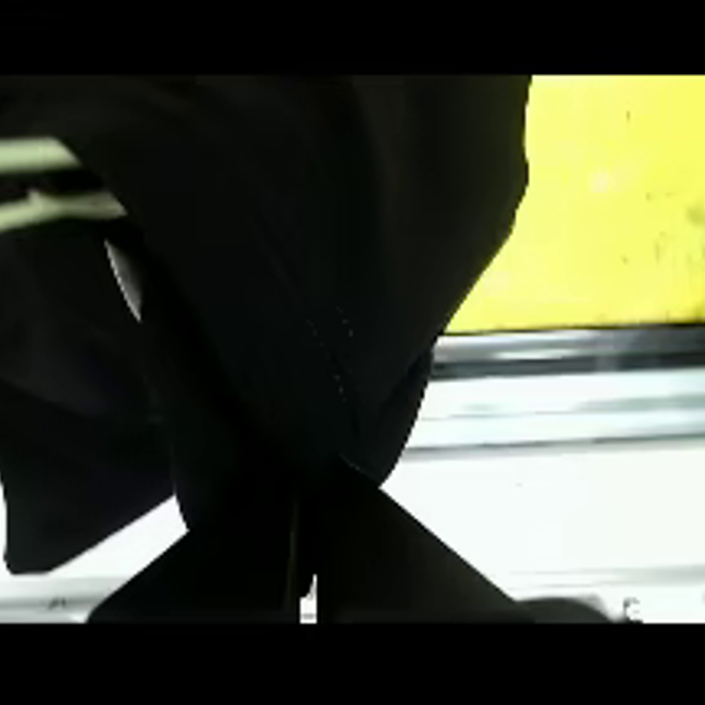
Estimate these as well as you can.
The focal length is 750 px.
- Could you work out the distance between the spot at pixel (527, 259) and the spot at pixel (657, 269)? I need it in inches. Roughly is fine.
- Somewhere around 3 inches.
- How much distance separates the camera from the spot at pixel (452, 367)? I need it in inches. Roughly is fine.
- I'd say 17 inches.
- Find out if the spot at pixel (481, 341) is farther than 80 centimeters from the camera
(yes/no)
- no
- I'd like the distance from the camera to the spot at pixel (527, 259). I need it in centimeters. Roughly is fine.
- About 41 centimeters from the camera.
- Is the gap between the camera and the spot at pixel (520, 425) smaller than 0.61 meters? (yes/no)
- yes
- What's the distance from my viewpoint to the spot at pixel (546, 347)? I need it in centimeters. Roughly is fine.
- It's roughly 43 centimeters from the lens.
